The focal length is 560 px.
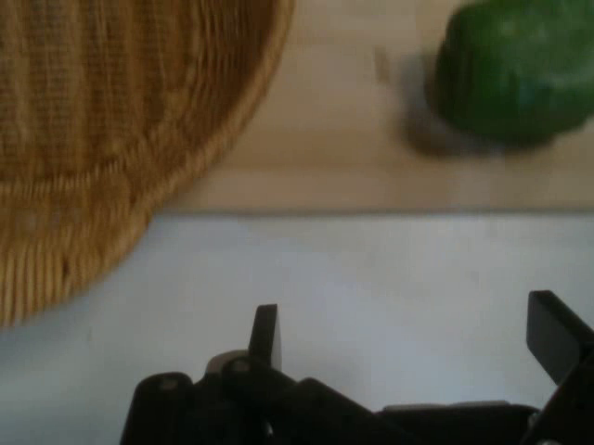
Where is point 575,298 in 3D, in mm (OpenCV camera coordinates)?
(153, 42, 311)

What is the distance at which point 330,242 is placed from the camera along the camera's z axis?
0.30 metres

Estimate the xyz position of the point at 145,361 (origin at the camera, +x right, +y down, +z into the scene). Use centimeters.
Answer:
(-7.6, 6.9, 28.1)

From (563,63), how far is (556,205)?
3.21 inches

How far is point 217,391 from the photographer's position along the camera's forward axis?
122mm

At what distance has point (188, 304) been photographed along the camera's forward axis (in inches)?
11.34

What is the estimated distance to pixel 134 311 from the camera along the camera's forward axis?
28.5 cm

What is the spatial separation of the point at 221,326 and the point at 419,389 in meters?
0.11

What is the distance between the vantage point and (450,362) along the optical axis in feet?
0.97

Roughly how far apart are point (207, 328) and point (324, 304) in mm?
62

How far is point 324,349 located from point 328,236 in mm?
60

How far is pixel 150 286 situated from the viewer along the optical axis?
288 millimetres

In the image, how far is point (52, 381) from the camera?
0.899 ft

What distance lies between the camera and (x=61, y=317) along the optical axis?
0.28 meters

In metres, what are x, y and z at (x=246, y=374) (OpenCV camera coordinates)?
(-0.011, 0.033, 0.123)

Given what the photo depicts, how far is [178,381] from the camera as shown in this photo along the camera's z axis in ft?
0.39

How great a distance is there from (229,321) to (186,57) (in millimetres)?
145

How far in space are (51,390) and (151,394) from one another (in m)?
0.19
